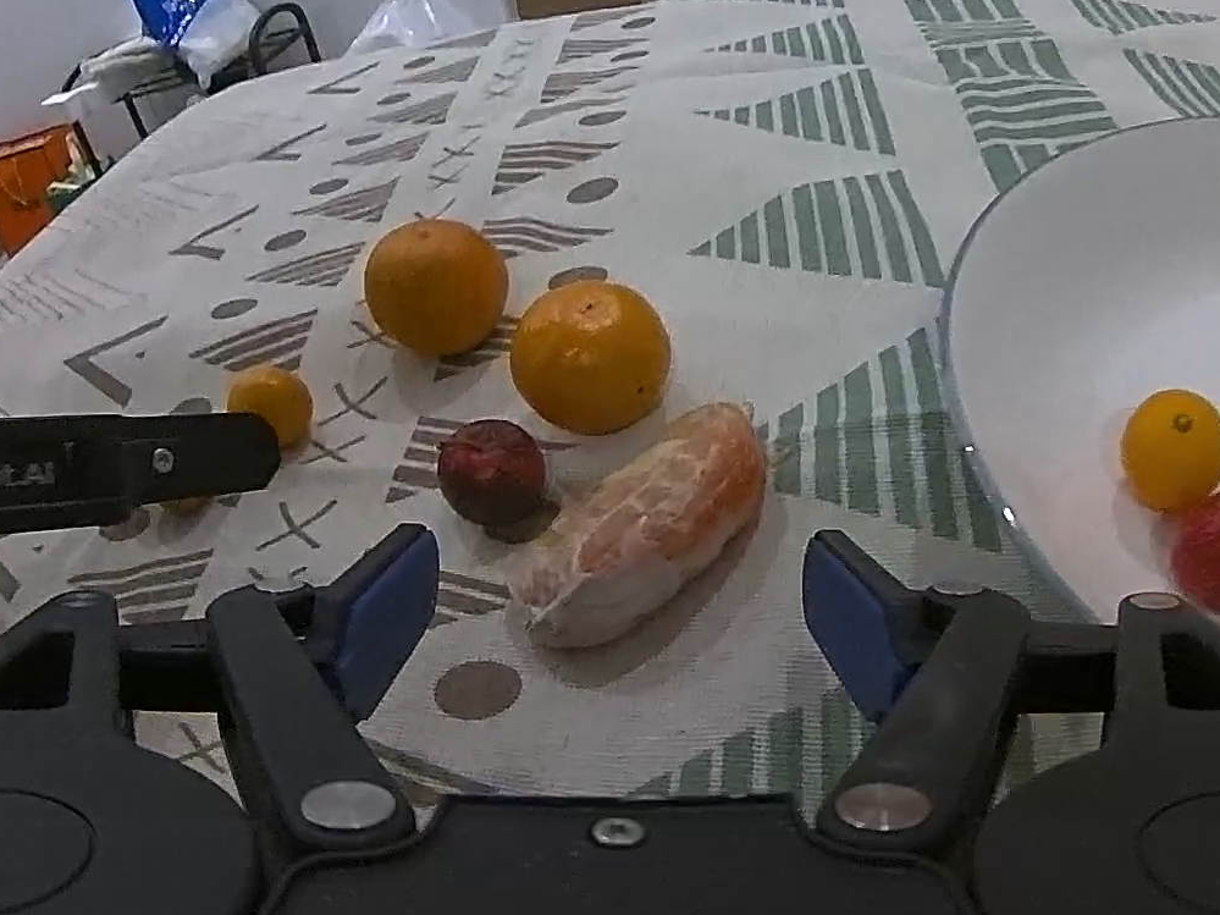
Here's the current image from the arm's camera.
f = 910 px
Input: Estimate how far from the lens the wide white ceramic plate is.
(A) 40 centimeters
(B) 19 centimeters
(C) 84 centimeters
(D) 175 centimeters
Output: (B) 19 centimeters
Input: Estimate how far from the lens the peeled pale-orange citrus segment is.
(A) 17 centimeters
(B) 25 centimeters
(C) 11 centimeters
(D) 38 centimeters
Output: (A) 17 centimeters
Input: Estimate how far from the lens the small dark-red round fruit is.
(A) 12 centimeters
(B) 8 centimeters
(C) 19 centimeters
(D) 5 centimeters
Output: (C) 19 centimeters
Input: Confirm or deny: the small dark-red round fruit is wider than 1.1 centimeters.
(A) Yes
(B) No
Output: (A) Yes
